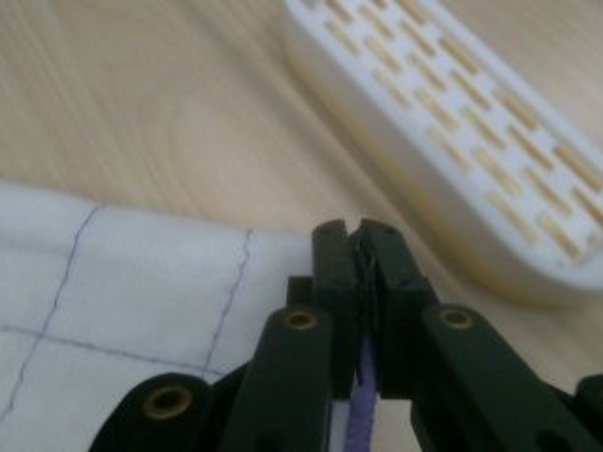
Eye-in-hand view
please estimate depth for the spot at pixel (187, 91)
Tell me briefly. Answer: About 162 millimetres from the camera.
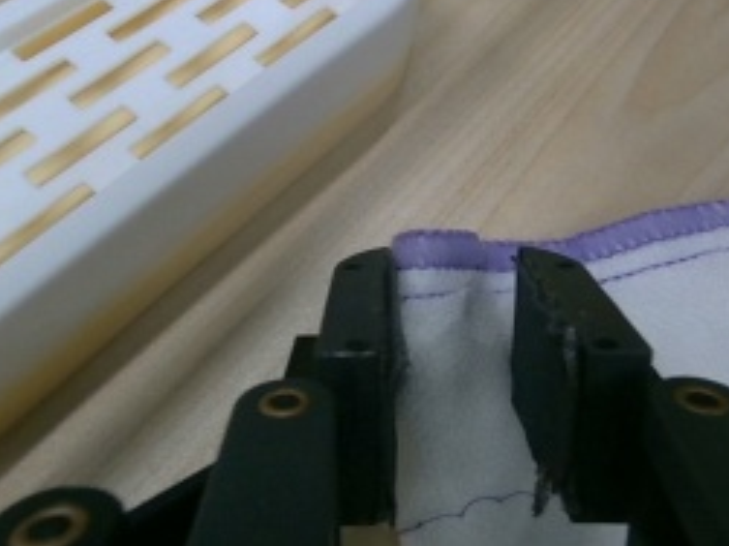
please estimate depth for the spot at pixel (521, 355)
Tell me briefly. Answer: About 86 millimetres from the camera.
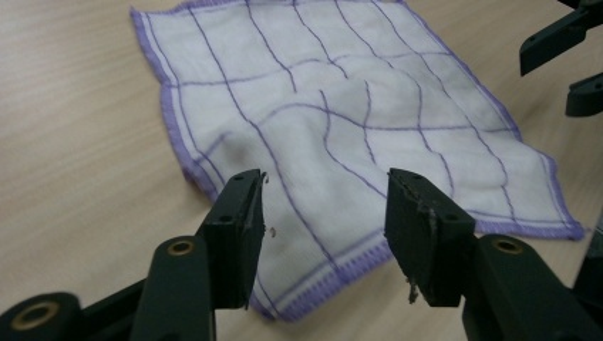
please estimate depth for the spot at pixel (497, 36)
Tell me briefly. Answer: About 337 millimetres from the camera.
